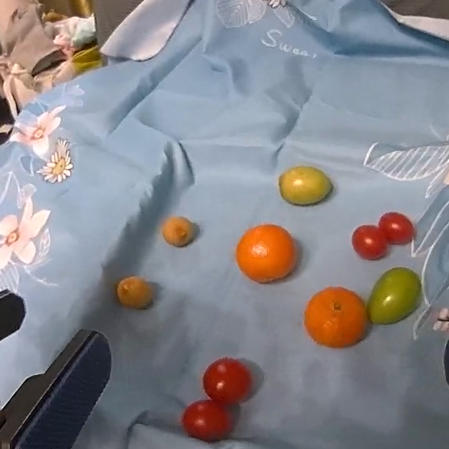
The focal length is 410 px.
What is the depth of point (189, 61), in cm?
58.0
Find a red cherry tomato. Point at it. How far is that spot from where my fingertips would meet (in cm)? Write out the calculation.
Where the fingertips would meet: at (282, 327), depth: about 12.9 cm
Red cherry tomato: at (227, 380), depth: about 24.3 cm
Forward = object depth - fingertip depth = 24.3 - 12.9 = 11.4 cm
Right of the fingertips: about -3.4 cm
Down from the fingertips: about 6.9 cm
Distance = sqrt(forward^2 + right^2 + down^2) = sqrt(11.4^2 + (-3.4)^2 + 6.9^2) = 13.8 cm
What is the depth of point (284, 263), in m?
0.303
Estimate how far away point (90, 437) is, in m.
0.213
